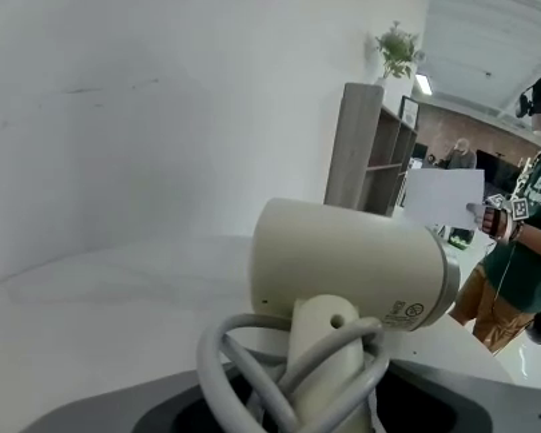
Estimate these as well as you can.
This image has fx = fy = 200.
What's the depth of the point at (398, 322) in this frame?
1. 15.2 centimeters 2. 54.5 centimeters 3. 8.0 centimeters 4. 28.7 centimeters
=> 3. 8.0 centimeters
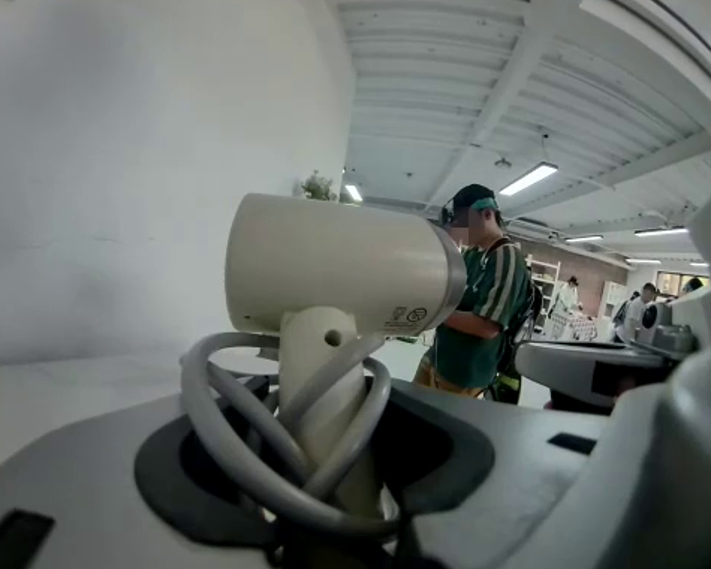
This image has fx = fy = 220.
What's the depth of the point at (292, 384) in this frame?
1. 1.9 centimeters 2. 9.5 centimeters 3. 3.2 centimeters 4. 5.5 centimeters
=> 2. 9.5 centimeters
